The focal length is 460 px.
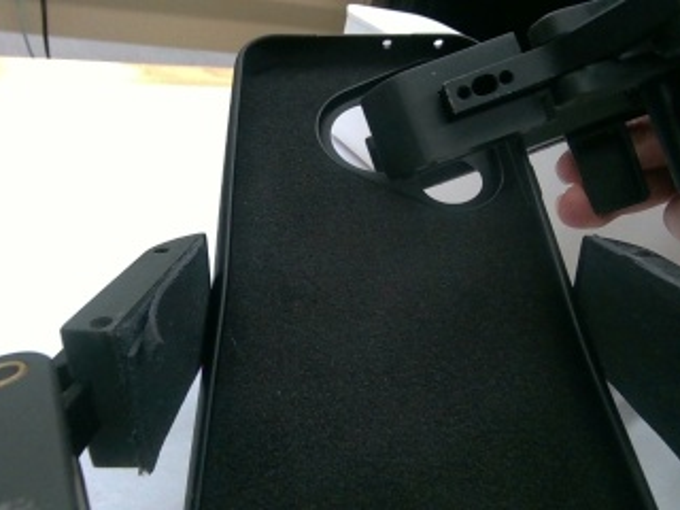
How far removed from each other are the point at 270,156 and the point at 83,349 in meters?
0.062

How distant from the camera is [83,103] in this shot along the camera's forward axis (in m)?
0.313

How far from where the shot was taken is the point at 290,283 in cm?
9.4

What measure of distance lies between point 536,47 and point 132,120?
11.28 inches

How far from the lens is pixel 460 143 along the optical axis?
9.4 cm

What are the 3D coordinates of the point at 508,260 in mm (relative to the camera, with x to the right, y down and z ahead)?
(35, 1, 96)

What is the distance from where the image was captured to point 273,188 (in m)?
0.105

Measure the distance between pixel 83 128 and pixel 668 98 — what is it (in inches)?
11.86

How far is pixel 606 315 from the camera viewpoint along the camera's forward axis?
0.084 m

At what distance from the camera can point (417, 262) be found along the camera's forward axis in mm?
96

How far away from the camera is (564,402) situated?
0.270 ft

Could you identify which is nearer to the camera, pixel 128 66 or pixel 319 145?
pixel 319 145

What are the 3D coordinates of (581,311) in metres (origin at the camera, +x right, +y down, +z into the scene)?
(0.048, 0.011, 0.091)

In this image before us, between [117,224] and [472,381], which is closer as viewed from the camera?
[472,381]

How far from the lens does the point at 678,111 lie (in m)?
0.109

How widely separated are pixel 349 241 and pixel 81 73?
40.7 cm

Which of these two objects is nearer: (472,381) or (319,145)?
(472,381)

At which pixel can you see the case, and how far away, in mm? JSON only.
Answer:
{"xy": [372, 351], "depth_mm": 87}
